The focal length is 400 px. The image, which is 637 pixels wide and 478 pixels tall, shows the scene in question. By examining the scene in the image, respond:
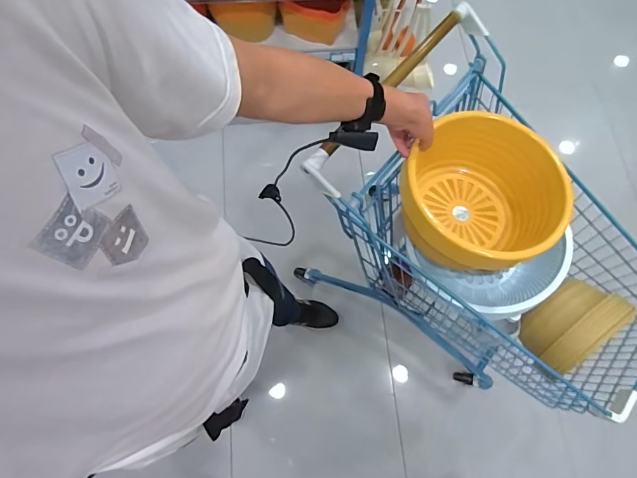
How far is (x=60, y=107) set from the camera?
0.22 metres

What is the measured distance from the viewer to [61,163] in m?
0.23

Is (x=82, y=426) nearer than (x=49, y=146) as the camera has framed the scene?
No

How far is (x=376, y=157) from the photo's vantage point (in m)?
1.39

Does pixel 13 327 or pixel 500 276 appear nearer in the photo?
pixel 13 327

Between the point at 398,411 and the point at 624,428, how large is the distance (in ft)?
2.51

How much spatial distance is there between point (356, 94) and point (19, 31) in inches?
15.93

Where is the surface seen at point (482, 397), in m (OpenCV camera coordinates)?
(0.587, 0.564, 1.418)

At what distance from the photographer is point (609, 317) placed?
846mm

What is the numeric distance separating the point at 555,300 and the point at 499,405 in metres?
0.65

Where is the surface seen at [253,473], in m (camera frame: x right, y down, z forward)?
(-0.216, 0.776, 1.334)

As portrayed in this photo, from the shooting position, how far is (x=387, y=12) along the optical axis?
1.34m

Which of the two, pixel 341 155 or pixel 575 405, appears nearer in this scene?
pixel 575 405

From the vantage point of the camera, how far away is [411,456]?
1.38 metres

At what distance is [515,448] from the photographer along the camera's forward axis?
135.0 centimetres

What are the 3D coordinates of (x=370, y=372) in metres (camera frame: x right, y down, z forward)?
(0.190, 0.482, 1.449)

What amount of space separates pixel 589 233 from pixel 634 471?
100.8 cm

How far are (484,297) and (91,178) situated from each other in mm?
877

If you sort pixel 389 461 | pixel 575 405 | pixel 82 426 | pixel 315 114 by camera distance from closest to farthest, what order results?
pixel 82 426 < pixel 315 114 < pixel 575 405 < pixel 389 461

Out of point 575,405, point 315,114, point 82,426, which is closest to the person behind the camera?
point 82,426

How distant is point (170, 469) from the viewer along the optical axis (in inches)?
52.60

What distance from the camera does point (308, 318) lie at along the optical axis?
4.772 ft

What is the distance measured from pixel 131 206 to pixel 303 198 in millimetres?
1237
